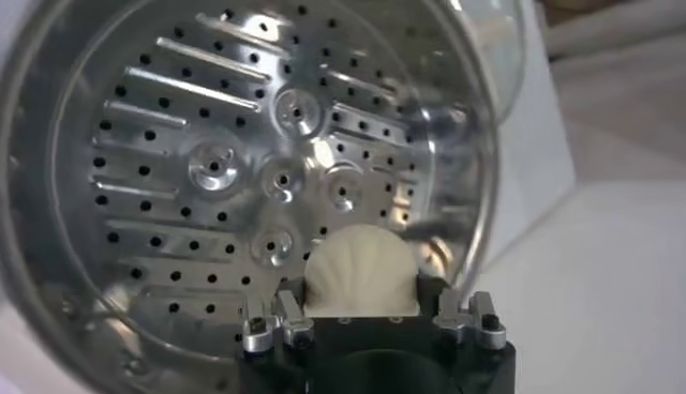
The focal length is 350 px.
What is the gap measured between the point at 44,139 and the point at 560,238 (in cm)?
64.6

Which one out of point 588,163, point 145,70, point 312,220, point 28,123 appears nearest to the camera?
point 28,123

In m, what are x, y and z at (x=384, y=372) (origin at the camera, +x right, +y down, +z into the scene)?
(0.014, 0.060, 0.126)

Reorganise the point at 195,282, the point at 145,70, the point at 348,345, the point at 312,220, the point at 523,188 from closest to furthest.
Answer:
the point at 348,345 < the point at 145,70 < the point at 195,282 < the point at 312,220 < the point at 523,188

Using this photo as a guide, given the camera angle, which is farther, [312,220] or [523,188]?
[523,188]

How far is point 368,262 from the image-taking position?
0.721 ft

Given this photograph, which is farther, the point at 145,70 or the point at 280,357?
the point at 145,70

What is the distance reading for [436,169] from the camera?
0.31 m

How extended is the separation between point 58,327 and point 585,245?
2.039 ft

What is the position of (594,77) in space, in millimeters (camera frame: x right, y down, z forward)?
(789, -400, 1109)

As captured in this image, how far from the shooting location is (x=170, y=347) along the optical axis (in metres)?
0.24

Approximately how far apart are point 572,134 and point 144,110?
0.95m

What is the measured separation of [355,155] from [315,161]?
36mm

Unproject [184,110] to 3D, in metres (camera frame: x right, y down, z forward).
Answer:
(-0.106, -0.061, 0.231)

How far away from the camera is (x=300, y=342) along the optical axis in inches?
5.80

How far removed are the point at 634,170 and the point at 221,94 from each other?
2.379ft

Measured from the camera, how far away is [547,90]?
0.61 metres

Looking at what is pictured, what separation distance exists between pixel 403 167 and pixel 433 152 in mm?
30

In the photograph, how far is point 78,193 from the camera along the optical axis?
0.21 m

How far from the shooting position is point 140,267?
232 mm

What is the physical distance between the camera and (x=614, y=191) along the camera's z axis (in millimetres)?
613

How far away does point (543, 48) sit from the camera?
23.29 inches

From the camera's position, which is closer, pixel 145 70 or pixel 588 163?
pixel 145 70
